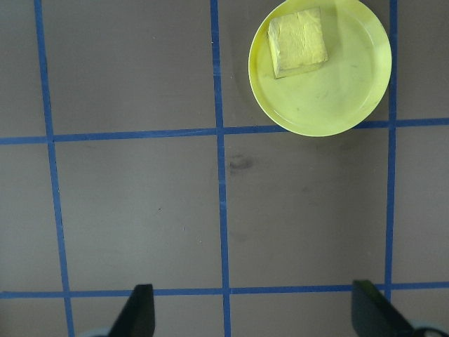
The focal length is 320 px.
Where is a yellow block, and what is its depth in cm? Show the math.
Pixel: (299, 41)
Endpoints: (269, 48), (323, 38)
Size in pixels = √((323 − 269)² + (48 − 38)²) = 55 px
Real size ≈ 6.8 cm
Depth = focal length × real size ÷ size in pixels = 320 × 6.8 ÷ 55 = 39.6 cm
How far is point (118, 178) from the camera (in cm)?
46.7
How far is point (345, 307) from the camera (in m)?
0.481
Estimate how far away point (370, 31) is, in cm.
41.9
